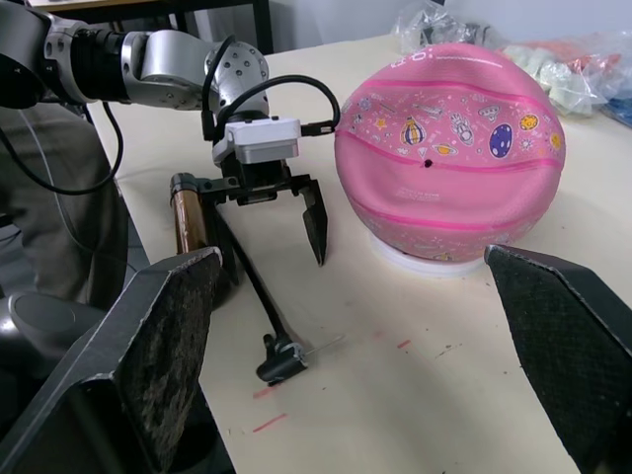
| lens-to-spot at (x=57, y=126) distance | 0.671 meters |
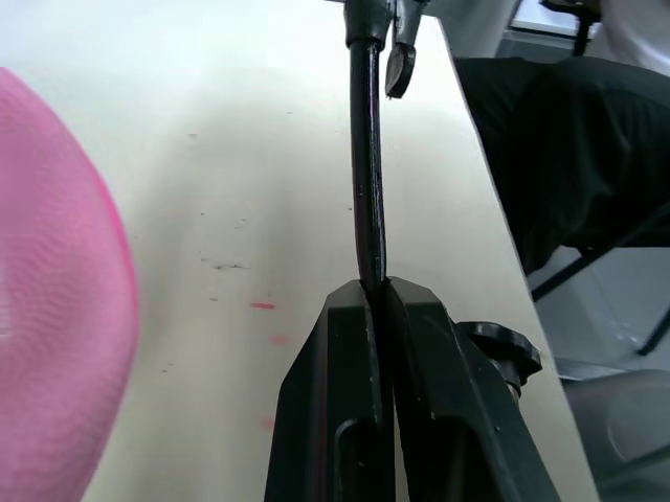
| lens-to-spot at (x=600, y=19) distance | 0.915 meters |
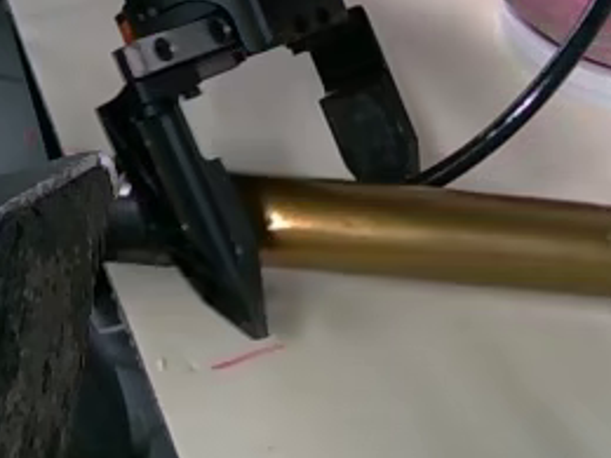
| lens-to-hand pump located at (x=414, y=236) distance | 0.257 meters |
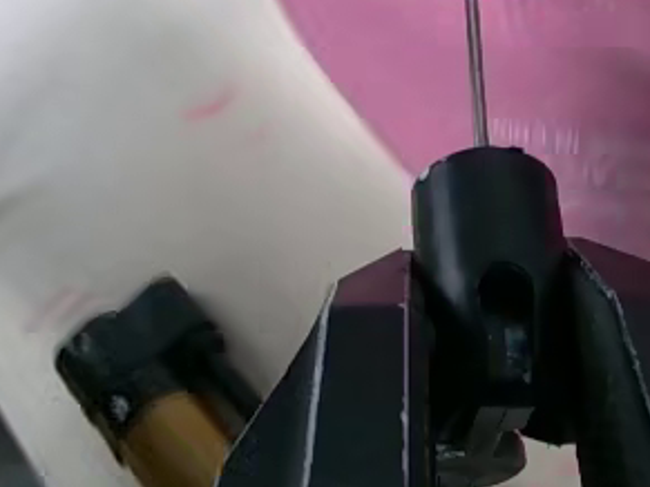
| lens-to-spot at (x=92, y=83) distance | 0.331 meters |
